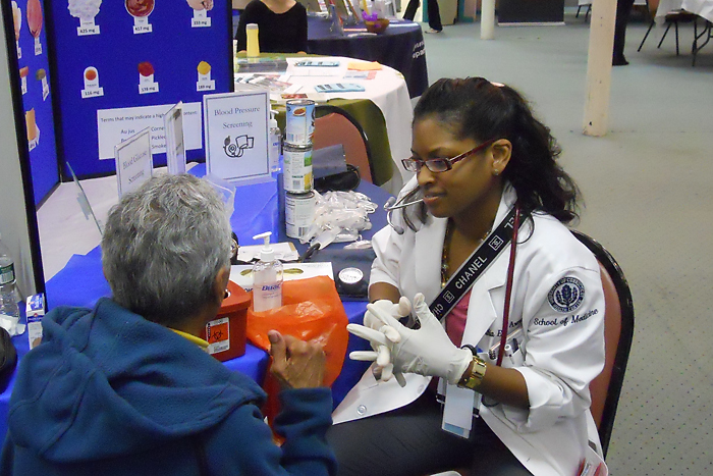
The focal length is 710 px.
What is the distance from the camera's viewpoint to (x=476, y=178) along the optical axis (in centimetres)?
146

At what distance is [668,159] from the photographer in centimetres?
514

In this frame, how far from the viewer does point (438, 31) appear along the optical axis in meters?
11.6

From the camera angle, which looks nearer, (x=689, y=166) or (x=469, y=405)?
(x=469, y=405)

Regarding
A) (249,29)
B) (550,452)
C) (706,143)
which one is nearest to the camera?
(550,452)

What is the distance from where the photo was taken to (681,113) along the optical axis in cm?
640

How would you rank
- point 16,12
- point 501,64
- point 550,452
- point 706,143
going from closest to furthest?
1. point 550,452
2. point 16,12
3. point 706,143
4. point 501,64

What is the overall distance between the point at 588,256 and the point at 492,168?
26 centimetres

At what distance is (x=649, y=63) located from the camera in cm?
875

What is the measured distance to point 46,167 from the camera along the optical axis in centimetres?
214

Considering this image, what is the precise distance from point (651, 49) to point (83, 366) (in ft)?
33.7

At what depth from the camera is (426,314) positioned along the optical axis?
1379 millimetres

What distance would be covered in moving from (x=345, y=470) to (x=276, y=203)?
37.6 inches

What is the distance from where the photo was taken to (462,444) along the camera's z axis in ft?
4.97

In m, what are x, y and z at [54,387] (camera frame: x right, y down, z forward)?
(-0.37, 0.18, 0.88)

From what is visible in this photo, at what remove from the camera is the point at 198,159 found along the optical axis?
255cm

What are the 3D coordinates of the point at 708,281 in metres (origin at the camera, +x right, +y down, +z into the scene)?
(1.64, 0.20, 3.32)

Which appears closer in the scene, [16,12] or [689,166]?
[16,12]

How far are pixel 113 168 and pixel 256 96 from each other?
56 cm

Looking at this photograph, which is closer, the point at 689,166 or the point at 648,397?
the point at 648,397

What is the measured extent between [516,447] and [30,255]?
1016mm

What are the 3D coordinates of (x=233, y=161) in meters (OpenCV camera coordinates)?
(-0.40, -0.25, 2.32)

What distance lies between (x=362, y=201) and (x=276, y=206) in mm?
264
